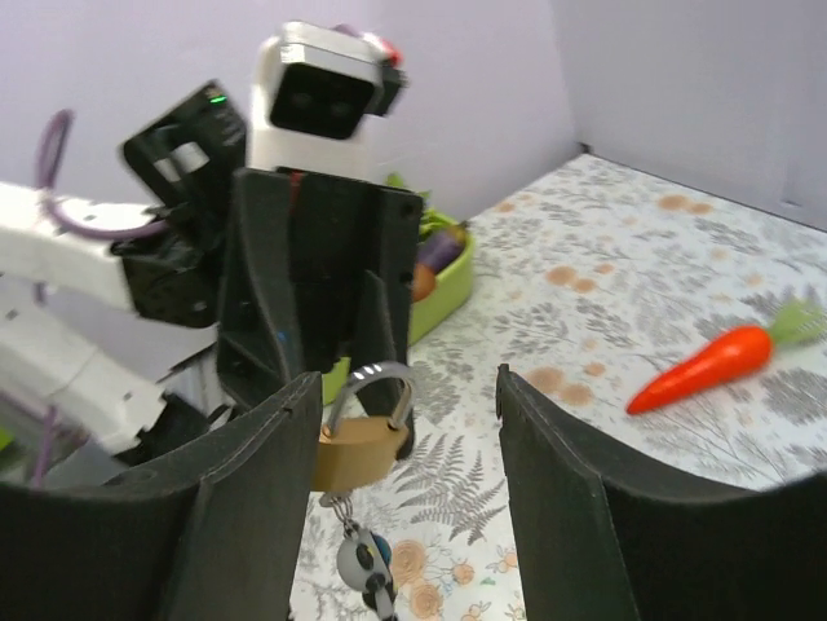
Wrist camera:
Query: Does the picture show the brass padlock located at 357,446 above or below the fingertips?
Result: Below
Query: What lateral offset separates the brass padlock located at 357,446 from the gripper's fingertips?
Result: Left by 0.02m
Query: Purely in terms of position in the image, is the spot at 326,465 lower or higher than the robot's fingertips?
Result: Lower
